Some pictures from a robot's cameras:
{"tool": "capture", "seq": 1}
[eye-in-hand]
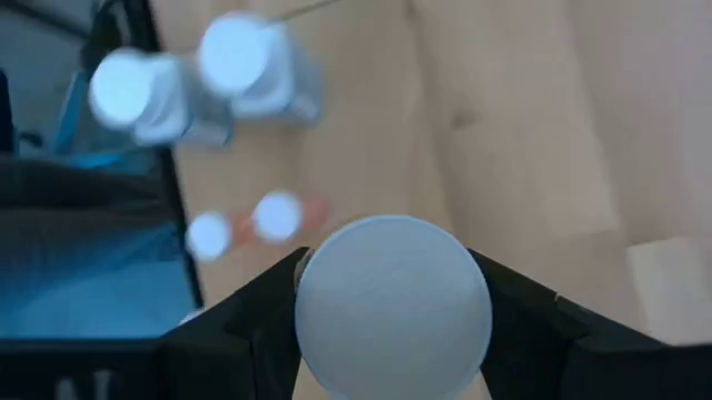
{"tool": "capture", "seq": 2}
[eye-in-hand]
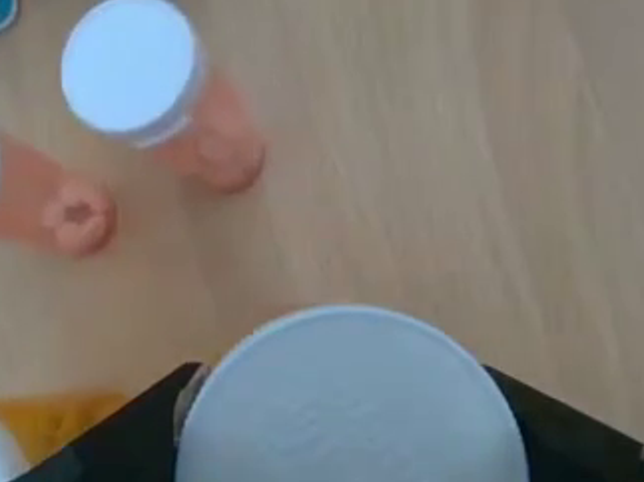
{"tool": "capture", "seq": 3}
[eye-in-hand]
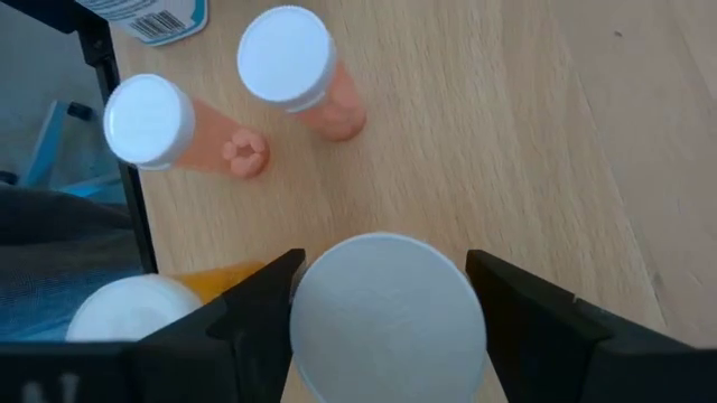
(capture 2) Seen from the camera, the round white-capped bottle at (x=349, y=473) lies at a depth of 0.078 metres.
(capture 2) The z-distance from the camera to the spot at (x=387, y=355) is 0.081 metres.
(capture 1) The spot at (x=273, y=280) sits 0.079 metres from the camera.
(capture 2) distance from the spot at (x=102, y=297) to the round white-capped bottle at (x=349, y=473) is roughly 0.119 metres
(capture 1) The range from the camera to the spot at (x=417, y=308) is 0.080 metres.
